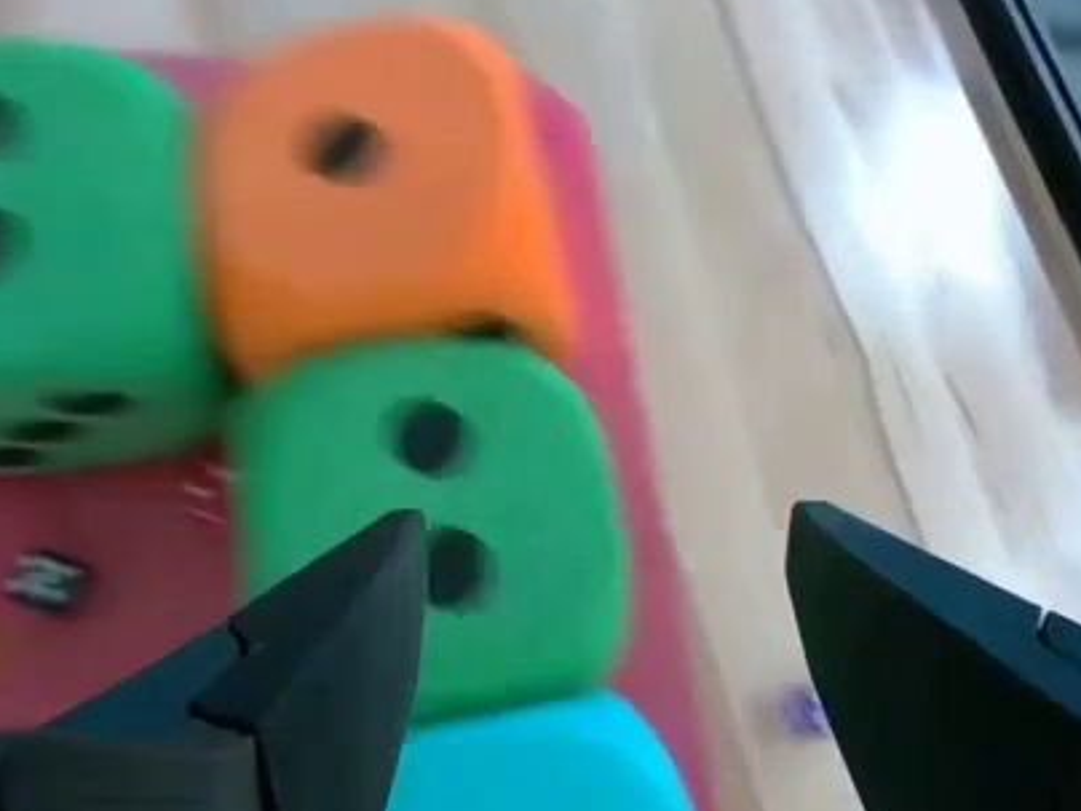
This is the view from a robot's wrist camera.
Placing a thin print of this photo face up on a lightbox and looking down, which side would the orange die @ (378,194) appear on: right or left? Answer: Left
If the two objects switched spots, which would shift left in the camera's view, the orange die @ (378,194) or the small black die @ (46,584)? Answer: The orange die
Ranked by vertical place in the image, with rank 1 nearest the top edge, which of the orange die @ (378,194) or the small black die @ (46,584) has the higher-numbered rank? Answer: The small black die
